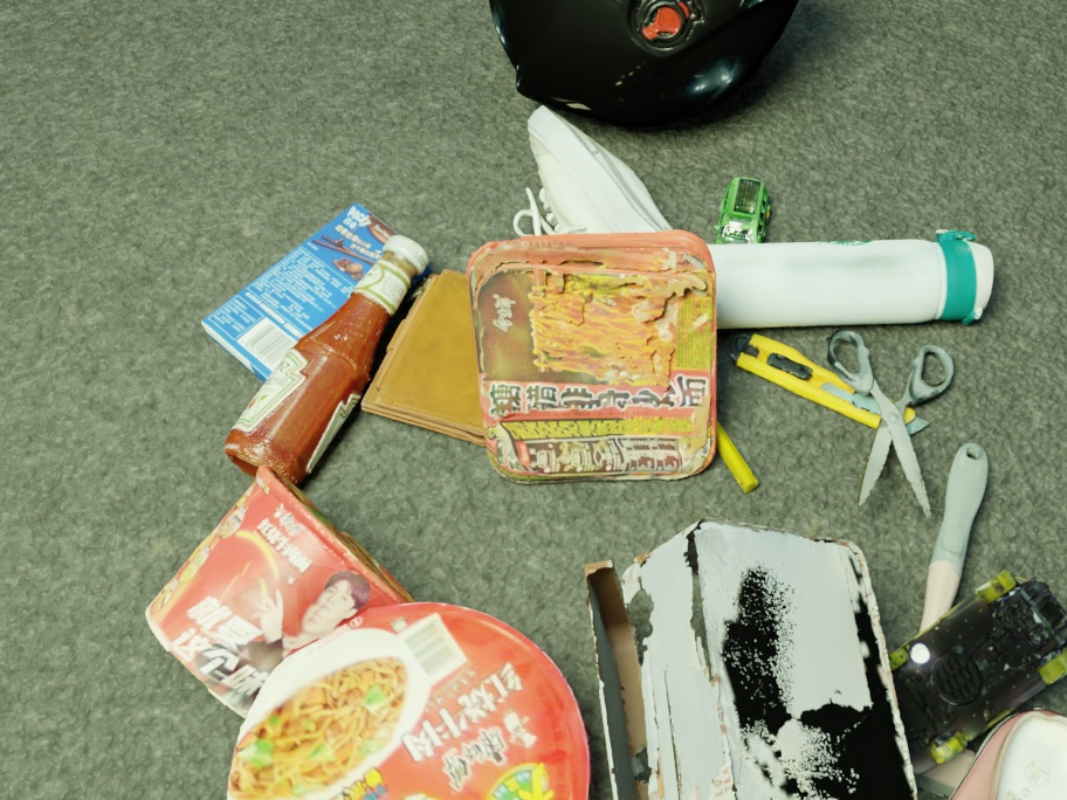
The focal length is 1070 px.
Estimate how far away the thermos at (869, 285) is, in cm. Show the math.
Edge pixels: (717, 283), (994, 274)
Actual size across the line of sight: about 21.3 cm
Size in the image = sqrt((994 - 717)^2 + (283 - 274)^2) = 277 px
Distance from the camera = focal length * actual size / size in the image = 1070 * 21.3 / 277 = 82.3 cm
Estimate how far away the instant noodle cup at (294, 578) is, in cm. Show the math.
Edge pixels: (348, 535), (207, 690)
Actual size across the line of sight: about 12.9 cm
Size in the image = sqrt((348 - 207)^2 + (690 - 535)^2) = 210 px
Distance from the camera = focal length * actual size / size in the image = 1070 * 12.9 / 210 = 65.7 cm
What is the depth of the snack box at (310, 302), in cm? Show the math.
Edge pixels: (231, 354), (374, 215)
Actual size across the line of sight: about 15.7 cm
Size in the image = sqrt((374 - 231)^2 + (354 - 215)^2) = 199 px
Distance from the camera = focal length * actual size / size in the image = 1070 * 15.7 / 199 = 84.4 cm
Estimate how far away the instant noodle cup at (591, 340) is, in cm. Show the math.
Edge pixels: (591, 233), (591, 479)
Actual size across the line of sight: about 17.1 cm
Size in the image = 479 - 233 = 246 px
Distance from the camera = focal length * actual size / size in the image = 1070 * 17.1 / 246 = 74.4 cm
